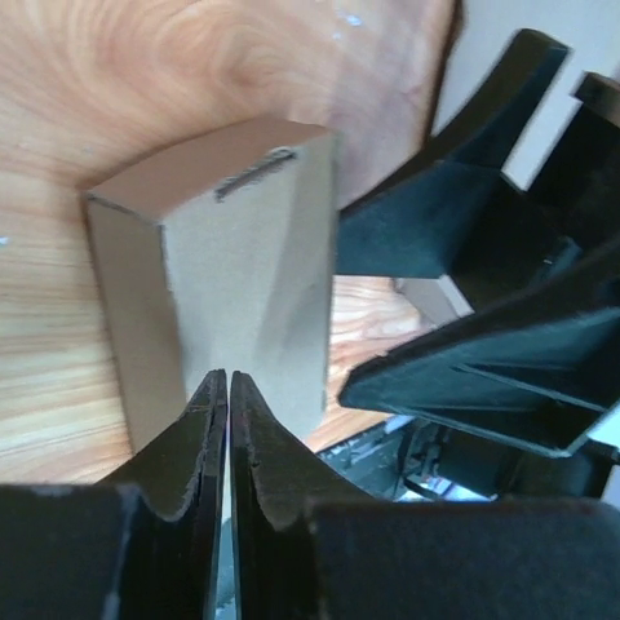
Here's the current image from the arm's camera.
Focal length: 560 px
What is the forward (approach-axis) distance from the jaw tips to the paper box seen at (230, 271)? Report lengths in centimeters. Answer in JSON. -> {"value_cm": 2.7}
